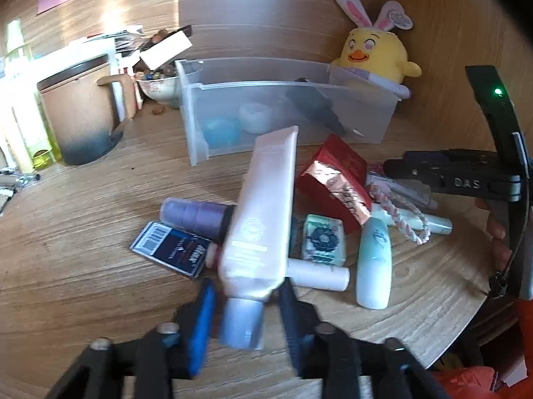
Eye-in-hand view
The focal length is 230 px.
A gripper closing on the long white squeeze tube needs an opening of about 32mm.
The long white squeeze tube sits 113mm from the camera.
